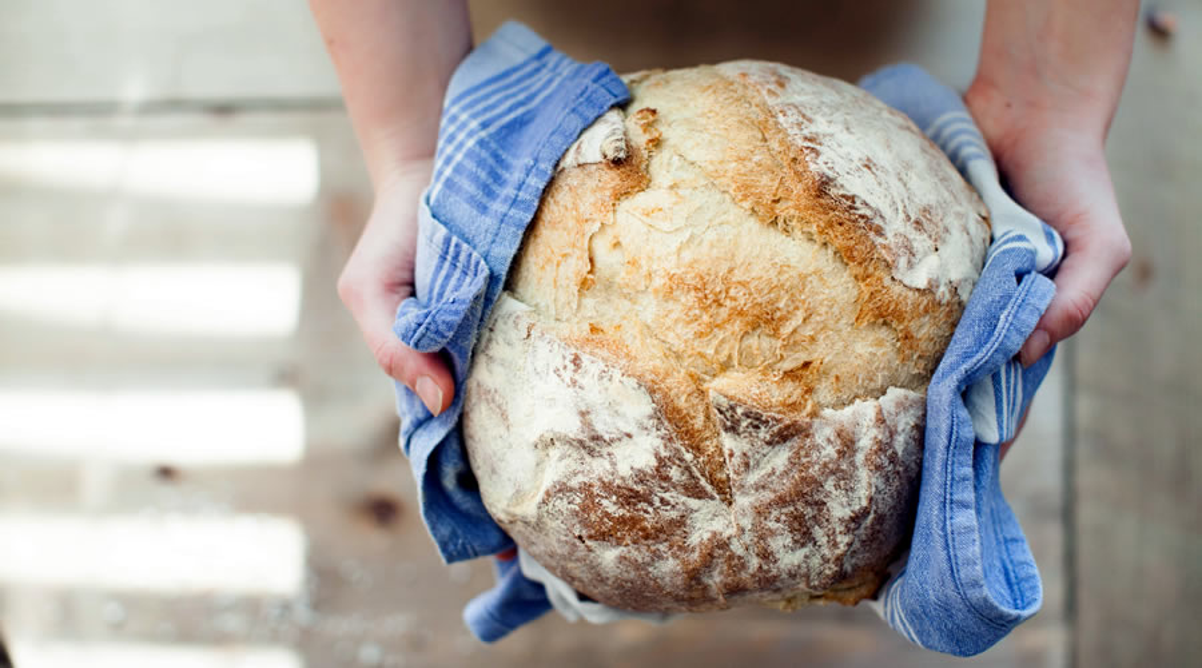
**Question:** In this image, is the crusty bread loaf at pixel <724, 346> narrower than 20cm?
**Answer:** No.

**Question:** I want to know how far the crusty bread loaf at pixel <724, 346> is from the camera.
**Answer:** 47cm.

